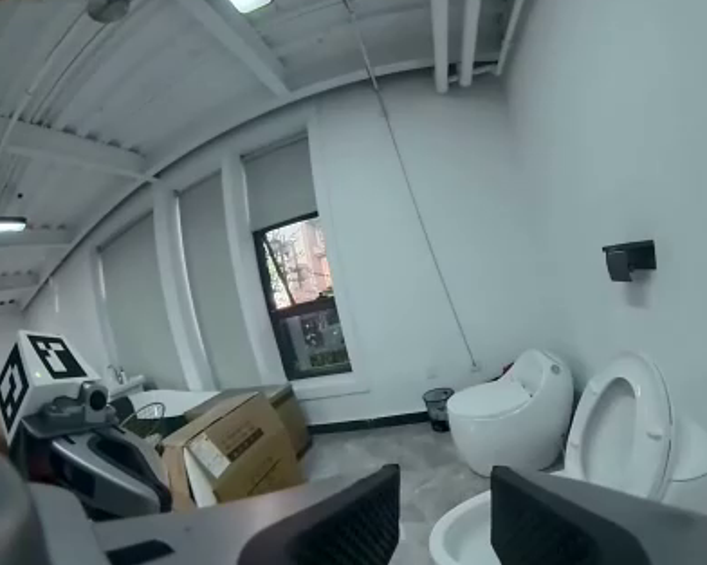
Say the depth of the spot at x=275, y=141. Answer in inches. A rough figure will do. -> 101 inches
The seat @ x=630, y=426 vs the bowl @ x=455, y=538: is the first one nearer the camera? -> yes
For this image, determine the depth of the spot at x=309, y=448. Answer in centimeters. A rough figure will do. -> 205 centimeters
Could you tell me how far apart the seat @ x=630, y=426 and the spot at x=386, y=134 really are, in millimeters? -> 2332 millimeters
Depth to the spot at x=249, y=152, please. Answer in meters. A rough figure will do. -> 2.66 meters
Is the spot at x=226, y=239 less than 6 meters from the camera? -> yes
